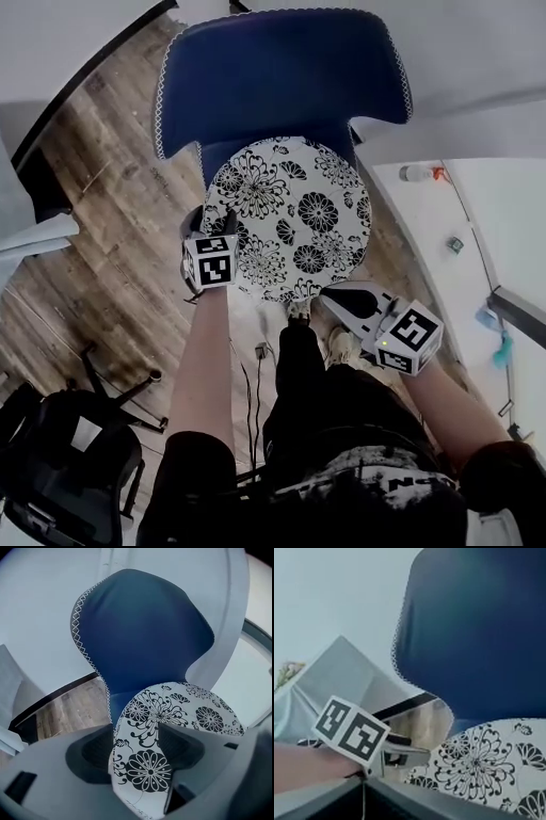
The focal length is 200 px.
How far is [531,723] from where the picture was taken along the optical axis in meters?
0.372

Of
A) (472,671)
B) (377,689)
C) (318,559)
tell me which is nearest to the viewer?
(472,671)

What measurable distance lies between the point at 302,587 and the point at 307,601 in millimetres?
97

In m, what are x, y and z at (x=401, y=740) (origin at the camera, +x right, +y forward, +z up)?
(-0.014, 0.382, -0.111)

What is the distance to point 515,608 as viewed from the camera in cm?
30.2

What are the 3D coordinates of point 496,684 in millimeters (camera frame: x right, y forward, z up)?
(172, 392, -1)

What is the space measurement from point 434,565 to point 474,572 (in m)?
0.082

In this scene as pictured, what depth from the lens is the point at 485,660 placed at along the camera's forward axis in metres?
0.375

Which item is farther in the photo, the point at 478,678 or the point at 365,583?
the point at 365,583

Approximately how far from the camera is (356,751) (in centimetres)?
24.6

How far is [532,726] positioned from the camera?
366 mm

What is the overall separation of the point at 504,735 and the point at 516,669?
0.133 m

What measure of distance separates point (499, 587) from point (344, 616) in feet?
3.682

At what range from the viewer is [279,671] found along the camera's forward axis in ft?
3.928

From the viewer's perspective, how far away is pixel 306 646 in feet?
4.411

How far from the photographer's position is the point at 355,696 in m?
1.168

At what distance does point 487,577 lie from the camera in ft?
1.009

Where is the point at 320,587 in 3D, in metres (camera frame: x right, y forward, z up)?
(-0.557, 1.120, 0.637)

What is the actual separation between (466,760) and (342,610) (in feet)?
3.828

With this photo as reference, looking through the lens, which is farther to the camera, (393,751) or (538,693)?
(538,693)

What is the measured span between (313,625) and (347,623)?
0.263 metres

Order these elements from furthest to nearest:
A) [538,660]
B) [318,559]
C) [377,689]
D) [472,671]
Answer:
[377,689], [318,559], [472,671], [538,660]

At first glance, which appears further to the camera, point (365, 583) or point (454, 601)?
point (365, 583)
